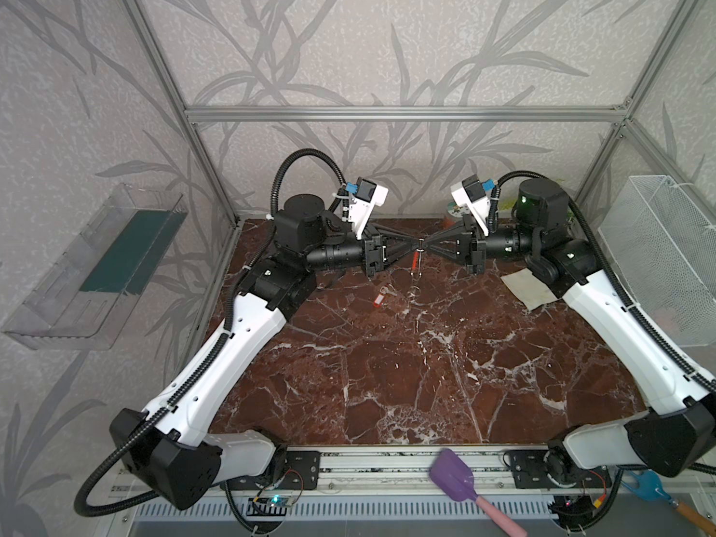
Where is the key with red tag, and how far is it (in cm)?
(384, 291), 105.0 cm
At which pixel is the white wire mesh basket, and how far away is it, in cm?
(698, 299), 63.0 cm
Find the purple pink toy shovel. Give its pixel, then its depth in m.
(449, 474), 0.736 m
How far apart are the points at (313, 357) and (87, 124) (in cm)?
68.9
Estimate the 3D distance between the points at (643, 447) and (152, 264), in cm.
85.4
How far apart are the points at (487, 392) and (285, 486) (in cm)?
49.1
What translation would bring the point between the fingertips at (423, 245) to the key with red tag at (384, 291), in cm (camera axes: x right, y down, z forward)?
-7.1, 13.3, 43.8
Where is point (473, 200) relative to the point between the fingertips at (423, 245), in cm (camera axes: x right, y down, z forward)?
7.2, -6.9, -6.1
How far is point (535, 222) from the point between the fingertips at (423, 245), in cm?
18.2
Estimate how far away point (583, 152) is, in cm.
109.5
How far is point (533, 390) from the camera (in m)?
0.864
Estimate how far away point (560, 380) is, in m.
0.878
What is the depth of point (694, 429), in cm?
38.2
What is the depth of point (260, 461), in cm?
61.6
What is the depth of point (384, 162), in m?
1.123
